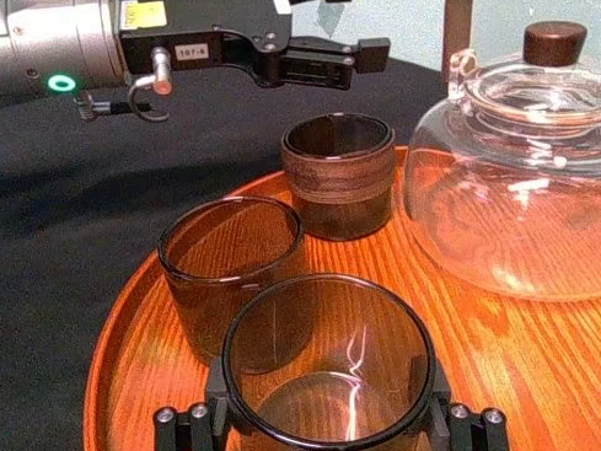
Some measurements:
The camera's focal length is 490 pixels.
Question: The point at (258, 133) — depth in millimeters? Number only.
Answer: 473

Question: Estimate the camera's range to the point at (86, 414). [millimeters] Number only.
Answer: 194

Question: Tell me the distance between the point at (280, 111) and the point at (438, 143). [millimeters] Number only.
Answer: 296

Question: Along the viewing direction, how far away is the point at (280, 111) in millimeters? Number only.
Answer: 519

Question: Compute the norm of the vector from the point at (86, 414) to the point at (451, 216). [millimeters] Number only.
Answer: 185

Question: Between the point at (466, 352) and the point at (78, 155), how far is it in millimeters? Number only.
Answer: 414

Question: For this image, determine the depth of the point at (438, 143). [millimeters] Number only.
Answer: 249

